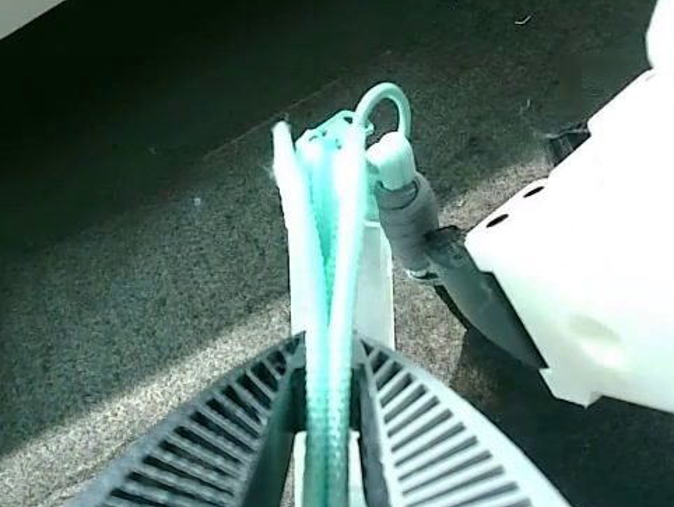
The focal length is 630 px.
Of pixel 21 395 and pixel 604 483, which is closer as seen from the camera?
pixel 604 483

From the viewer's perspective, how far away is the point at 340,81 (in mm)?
320

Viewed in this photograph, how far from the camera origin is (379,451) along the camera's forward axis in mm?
98

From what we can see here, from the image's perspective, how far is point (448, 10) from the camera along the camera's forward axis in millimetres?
322

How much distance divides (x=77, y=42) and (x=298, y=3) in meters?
0.126

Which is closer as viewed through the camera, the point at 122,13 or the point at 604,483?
the point at 604,483

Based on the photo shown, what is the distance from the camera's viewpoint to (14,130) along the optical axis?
1.139ft

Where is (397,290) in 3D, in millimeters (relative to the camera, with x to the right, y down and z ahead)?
(27, 16, 280)

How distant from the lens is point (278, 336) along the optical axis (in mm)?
284

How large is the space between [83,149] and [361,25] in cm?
15.7

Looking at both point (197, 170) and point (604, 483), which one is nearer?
point (604, 483)

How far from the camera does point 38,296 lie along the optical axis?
31.1cm

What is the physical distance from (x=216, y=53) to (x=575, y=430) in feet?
0.830

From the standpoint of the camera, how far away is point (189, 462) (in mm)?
93

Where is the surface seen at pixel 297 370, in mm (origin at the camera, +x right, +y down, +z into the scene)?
(-8, 22, 122)

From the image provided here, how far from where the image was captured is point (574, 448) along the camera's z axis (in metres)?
0.247

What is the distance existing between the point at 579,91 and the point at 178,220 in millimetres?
201

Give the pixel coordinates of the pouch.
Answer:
(332, 200)
